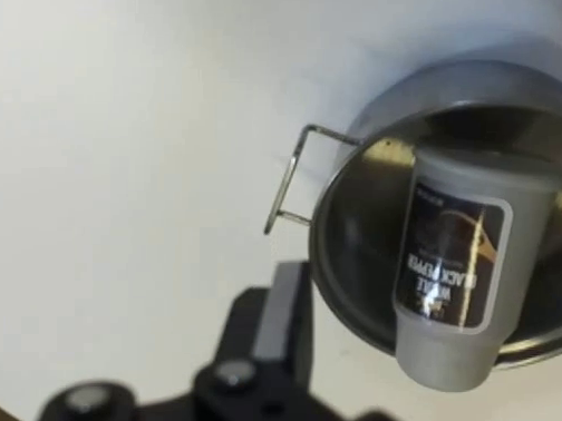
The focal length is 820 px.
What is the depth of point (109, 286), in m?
0.29
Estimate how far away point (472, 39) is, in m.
0.23
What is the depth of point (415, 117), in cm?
21.5
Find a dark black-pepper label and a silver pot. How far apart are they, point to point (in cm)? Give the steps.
Dark black-pepper label: pixel (454, 224), depth ≈ 22.3 cm
Silver pot: pixel (490, 104), depth ≈ 21.3 cm
Offset in the image plane ≈ 3.3 cm
Depth offset = 22.3 - 21.3 = 1.0 cm
Total distance = √(offset in the image plane² + depth offset²) = √(3.3² + 1.0²) = 3.4 cm
